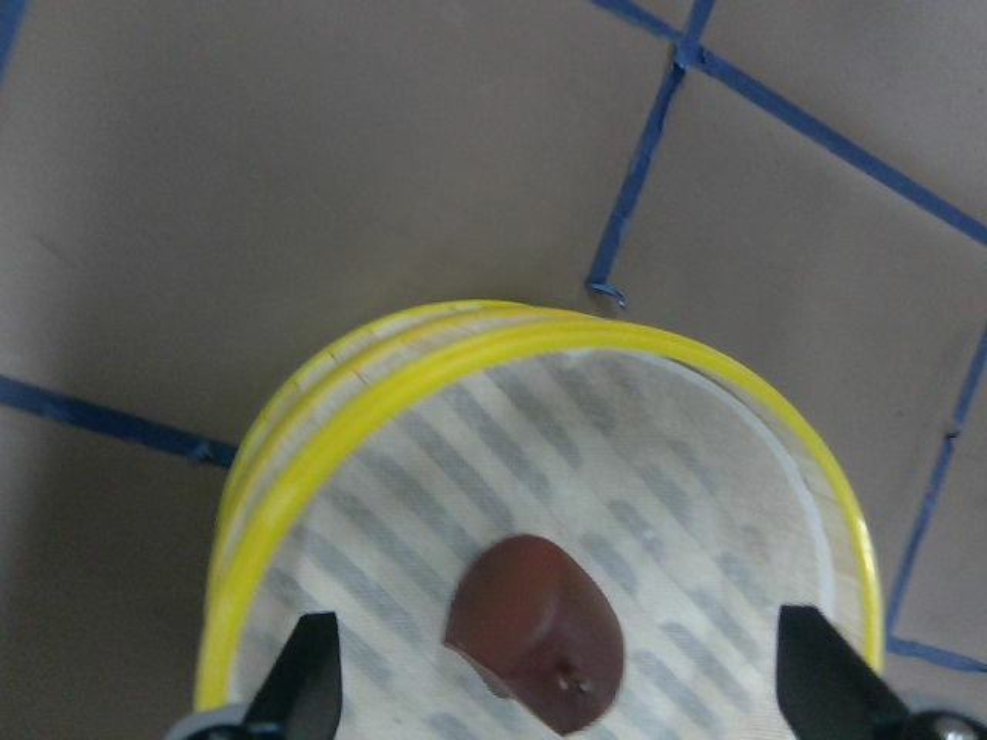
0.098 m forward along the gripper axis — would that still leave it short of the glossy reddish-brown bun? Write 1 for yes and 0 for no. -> 0
